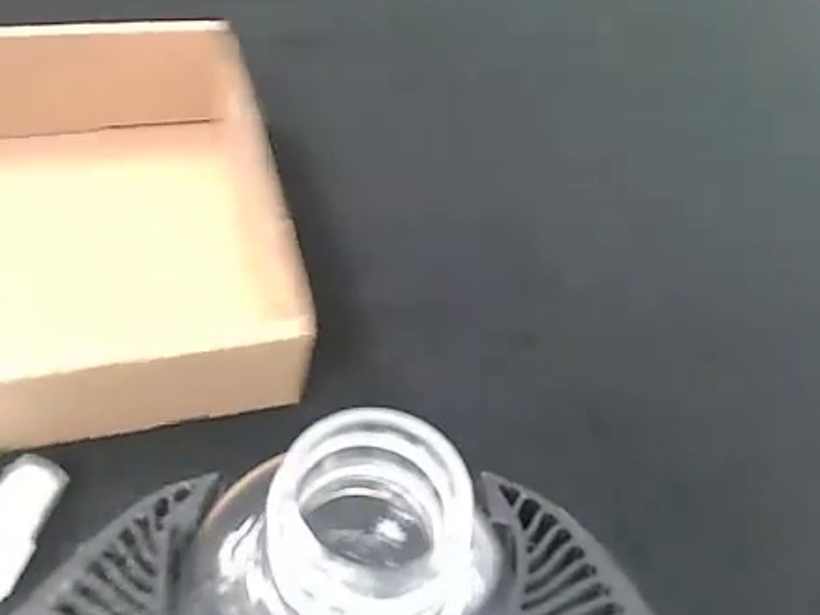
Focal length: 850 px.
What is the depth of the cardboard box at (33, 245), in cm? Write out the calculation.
Physical size ≈ 14.8 cm
Endpoints: (5, 29), (59, 440)
Size in the image = sqrt((59 - 5)^2 + (440 - 29)^2) = 415 px
Depth = focal length * physical size / size in the image = 850 * 14.8 / 415 = 30.3 cm
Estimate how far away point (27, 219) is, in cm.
32.3
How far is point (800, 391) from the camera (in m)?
0.330
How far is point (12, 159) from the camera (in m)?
0.333
